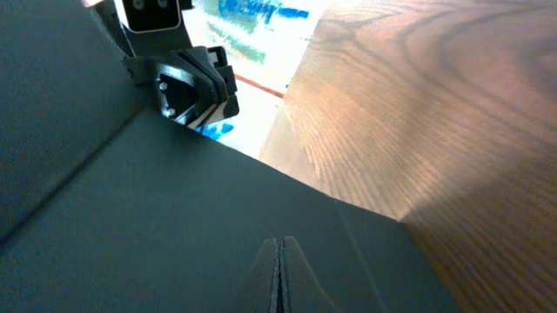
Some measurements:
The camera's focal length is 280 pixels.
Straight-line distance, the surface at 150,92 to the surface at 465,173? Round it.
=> About 27 centimetres
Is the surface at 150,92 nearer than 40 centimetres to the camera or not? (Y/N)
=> Y
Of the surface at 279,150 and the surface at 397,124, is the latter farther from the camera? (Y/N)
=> N
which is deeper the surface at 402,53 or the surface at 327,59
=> The surface at 327,59
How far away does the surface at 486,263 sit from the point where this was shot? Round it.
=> About 20 centimetres
